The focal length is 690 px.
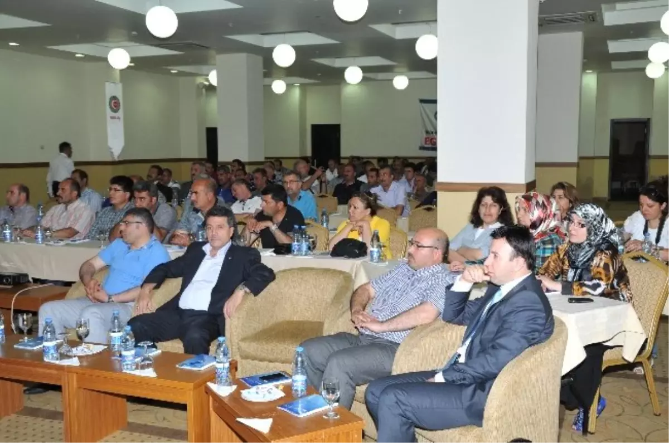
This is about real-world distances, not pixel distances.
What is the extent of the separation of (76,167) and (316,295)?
11221 mm

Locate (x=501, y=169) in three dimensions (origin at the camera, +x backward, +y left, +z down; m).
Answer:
(-6.55, -1.59, -0.49)

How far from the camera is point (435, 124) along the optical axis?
17.0m

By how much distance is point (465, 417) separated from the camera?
2746mm

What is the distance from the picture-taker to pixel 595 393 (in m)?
3.70

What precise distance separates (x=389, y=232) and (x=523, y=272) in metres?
2.62

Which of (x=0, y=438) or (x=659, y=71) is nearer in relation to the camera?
(x=0, y=438)

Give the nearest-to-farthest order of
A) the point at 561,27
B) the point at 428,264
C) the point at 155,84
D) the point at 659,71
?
the point at 428,264
the point at 561,27
the point at 659,71
the point at 155,84

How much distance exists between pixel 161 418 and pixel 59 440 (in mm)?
571

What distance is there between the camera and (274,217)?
229 inches

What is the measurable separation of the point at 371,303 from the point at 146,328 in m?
1.37

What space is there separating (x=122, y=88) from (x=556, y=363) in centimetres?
1421

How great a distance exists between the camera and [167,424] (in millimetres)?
3996

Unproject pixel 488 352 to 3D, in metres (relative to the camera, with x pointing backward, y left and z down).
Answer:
(-2.71, -0.61, 0.52)

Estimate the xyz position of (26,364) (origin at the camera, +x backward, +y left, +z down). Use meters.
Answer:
(-3.50, 1.57, 0.73)

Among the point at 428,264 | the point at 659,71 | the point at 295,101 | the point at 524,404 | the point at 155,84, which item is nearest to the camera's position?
the point at 524,404

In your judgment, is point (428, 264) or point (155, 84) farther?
point (155, 84)

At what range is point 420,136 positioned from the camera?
57.3 ft

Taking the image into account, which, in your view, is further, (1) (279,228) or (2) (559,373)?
(1) (279,228)

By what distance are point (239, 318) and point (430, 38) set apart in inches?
221

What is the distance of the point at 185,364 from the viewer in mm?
3361

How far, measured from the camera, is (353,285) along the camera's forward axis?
4.25m

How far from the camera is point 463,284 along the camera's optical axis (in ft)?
10.4
